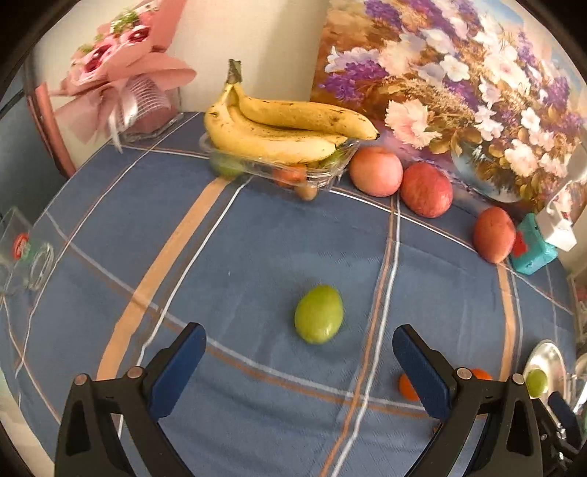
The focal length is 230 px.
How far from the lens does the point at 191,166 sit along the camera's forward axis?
0.964ft

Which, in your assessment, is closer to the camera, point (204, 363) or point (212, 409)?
point (212, 409)

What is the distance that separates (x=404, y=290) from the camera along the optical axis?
0.715 ft

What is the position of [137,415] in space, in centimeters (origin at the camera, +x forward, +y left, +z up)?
(4.0, 4.6, -4.5)

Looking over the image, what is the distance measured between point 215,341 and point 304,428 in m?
0.107

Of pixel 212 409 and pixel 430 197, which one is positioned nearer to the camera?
pixel 212 409

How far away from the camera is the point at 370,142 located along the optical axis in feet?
0.948

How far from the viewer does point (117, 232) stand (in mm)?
224

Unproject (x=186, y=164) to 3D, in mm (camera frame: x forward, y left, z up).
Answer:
(296, 170, 144)

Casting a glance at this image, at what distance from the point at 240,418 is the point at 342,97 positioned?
0.392 meters

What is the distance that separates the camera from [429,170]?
246mm

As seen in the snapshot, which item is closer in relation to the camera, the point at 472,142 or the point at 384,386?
the point at 384,386

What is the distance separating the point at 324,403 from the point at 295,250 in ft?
0.492

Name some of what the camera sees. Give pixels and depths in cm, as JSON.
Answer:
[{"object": "green fruit", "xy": [318, 315], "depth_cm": 17.1}, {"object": "bananas", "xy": [279, 124], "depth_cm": 24.2}, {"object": "blue cloth", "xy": [257, 238], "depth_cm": 23.6}]

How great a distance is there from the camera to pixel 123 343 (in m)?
0.160

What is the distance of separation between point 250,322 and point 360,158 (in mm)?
229

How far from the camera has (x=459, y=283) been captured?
22.6cm

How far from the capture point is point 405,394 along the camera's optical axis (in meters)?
0.151
